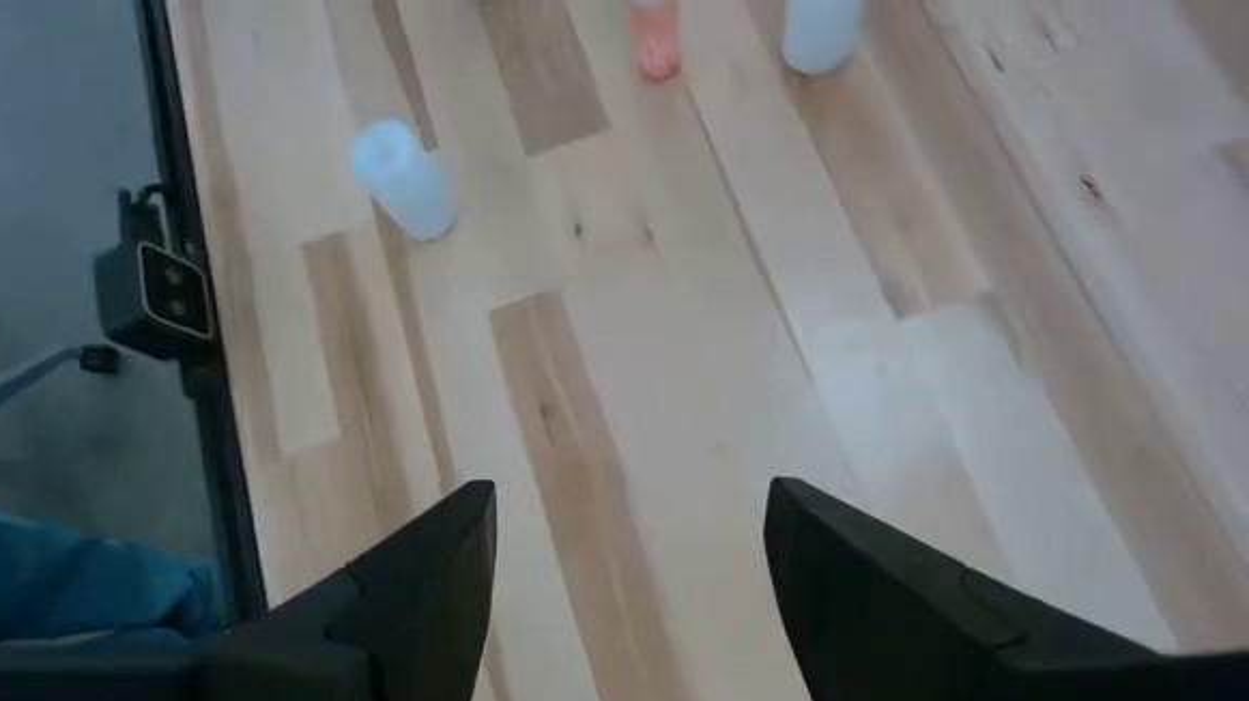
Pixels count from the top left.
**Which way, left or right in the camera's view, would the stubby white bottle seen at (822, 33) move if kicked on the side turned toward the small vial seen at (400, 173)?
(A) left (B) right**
(B) right

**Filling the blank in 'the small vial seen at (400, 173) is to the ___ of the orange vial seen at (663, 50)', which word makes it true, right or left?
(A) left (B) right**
(A) left

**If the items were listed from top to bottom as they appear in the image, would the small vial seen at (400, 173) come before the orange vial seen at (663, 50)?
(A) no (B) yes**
(A) no

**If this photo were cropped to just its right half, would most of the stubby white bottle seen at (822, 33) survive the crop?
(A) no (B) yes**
(B) yes

